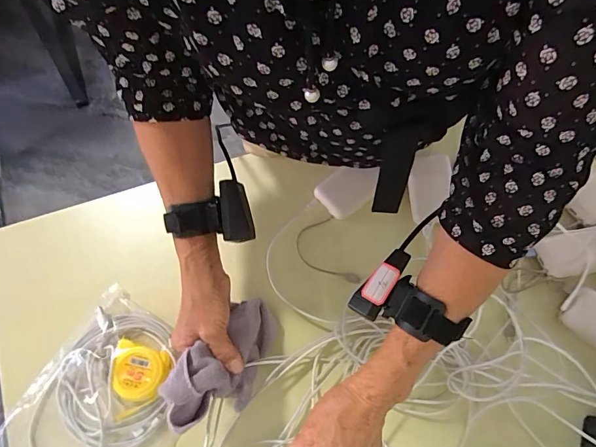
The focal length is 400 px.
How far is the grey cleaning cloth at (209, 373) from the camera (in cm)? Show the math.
Edge pixels: (272, 319), (168, 424)
Physical span ≈ 16.9 cm
Span in pixels = √((272 - 168)² + (424 - 319)²) = 148 px
Depth = focal length × physical span / span in pixels = 400 × 16.9 / 148 = 45.7 cm
